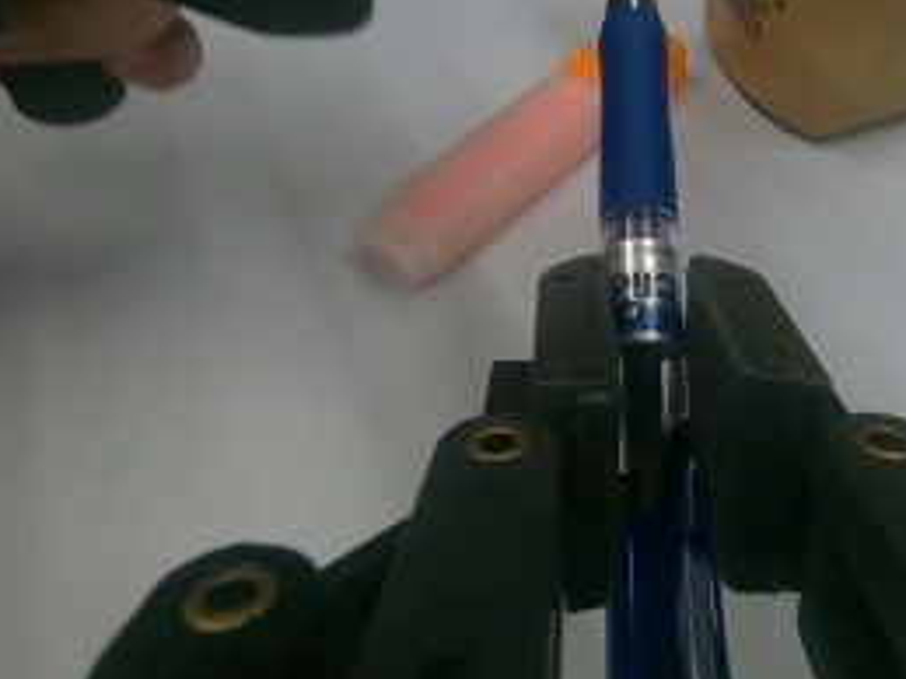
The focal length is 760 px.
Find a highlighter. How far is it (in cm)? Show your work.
Location: (487, 176)
Endpoints: (468, 138), (525, 209)
Span in the image = √((525 − 468)² + (209 − 138)²) = 91 px
True span ≈ 2.6 cm
Depth = focal length × true span ÷ span in the image = 760 × 2.6 ÷ 91 = 21.7 cm
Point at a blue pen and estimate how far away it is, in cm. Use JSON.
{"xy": [662, 586], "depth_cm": 8.1}
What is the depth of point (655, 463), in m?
0.085
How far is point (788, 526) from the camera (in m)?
0.073
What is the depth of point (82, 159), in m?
0.242
